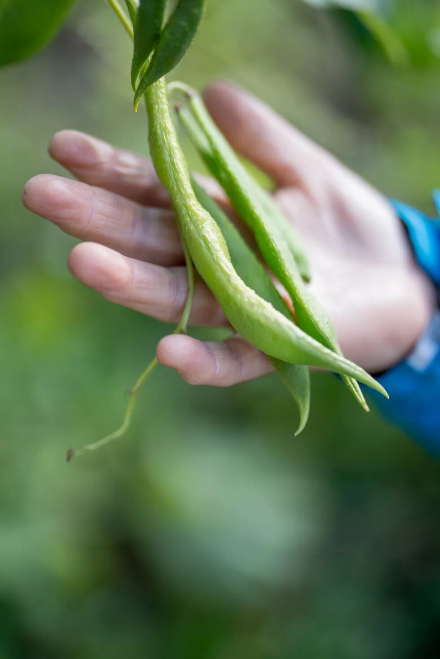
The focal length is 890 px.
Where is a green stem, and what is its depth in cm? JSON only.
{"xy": [143, 375], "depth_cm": 31.5}
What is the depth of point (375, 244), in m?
0.441
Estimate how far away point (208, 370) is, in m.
0.309
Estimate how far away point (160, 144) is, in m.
0.295
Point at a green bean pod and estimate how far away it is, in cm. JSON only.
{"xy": [262, 226], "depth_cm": 31.8}
